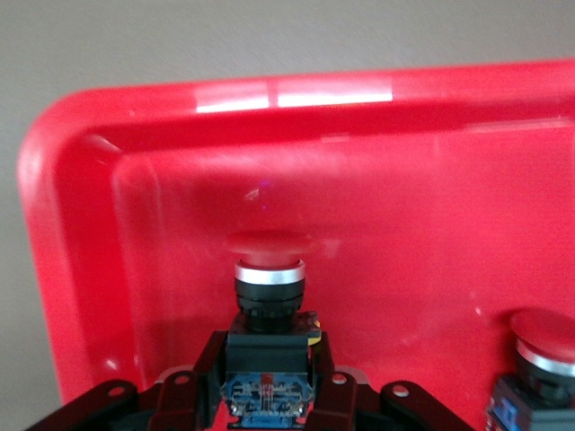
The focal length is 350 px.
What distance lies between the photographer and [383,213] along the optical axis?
0.569ft

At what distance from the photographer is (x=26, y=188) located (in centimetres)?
13.2

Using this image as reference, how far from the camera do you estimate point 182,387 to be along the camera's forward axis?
0.112 metres

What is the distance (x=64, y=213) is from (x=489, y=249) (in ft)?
0.654

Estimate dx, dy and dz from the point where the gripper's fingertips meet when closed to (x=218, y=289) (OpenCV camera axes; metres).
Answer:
(-0.026, -0.027, 0.010)

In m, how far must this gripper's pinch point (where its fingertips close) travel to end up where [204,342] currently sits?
0.037

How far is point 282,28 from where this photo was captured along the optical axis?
0.157 meters

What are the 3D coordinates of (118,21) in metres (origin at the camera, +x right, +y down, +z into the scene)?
(-0.076, -0.088, 0.152)

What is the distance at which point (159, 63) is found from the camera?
15.6cm

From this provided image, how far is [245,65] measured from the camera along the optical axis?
0.521ft

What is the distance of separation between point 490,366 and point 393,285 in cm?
7.6

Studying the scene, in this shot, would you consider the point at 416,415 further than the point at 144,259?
No

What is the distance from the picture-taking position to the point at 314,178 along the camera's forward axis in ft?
0.553

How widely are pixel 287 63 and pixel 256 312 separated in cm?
11.1

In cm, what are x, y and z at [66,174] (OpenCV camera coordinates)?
(-8.9, -1.8, 13.8)

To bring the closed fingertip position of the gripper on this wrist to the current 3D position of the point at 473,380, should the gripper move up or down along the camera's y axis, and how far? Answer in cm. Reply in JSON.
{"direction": "down", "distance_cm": 2.8}

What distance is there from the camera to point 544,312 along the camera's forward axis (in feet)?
0.615

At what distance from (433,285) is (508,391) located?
0.223ft

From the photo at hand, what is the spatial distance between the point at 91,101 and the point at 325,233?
0.114 meters

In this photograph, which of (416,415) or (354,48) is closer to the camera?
(416,415)

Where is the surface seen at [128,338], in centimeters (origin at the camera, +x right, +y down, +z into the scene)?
(-7.9, 5.8, 17.0)

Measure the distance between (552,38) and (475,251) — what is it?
0.109 metres

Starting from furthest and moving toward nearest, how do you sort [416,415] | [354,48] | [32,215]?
[354,48] > [32,215] > [416,415]

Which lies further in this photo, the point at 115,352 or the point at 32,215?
the point at 115,352

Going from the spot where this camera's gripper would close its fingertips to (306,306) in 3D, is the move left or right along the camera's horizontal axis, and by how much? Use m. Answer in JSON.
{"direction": "right", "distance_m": 0.019}

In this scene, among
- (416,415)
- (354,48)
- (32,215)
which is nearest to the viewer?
(416,415)

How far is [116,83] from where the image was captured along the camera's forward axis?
0.512ft
